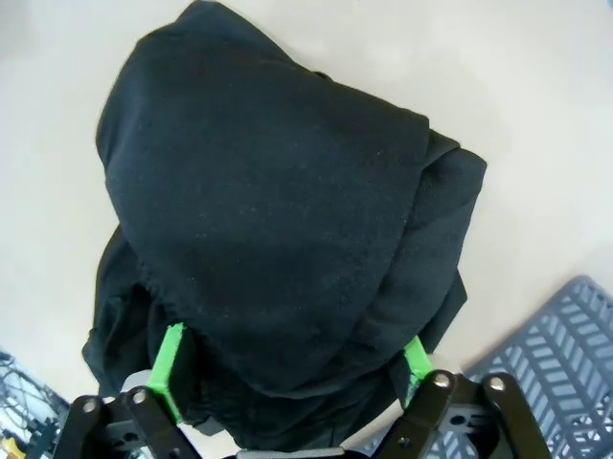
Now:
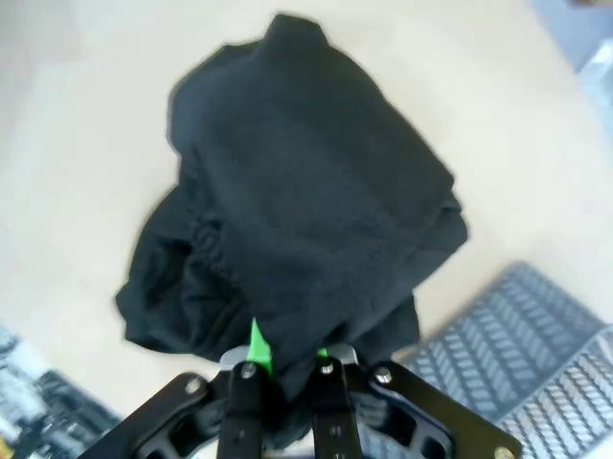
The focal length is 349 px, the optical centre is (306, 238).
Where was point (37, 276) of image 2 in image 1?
[16, 292]
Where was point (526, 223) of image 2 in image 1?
[583, 222]
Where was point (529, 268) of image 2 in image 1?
[585, 277]
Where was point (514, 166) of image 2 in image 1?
[573, 152]
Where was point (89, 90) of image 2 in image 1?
[42, 79]
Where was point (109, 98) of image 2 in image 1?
[63, 86]
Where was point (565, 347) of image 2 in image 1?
out of view
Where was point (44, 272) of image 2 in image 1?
[22, 287]
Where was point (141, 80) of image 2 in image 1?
[95, 60]
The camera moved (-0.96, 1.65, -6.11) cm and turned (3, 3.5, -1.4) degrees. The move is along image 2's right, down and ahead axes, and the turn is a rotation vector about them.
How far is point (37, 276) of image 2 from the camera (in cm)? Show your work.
Same point in image 1: (16, 292)
Lens distortion: too large to triangulate
Depth ≈ 28.4 cm
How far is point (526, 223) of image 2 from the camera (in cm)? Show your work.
Same point in image 1: (583, 222)
Lens distortion: too large to triangulate
Depth ≈ 25.8 cm
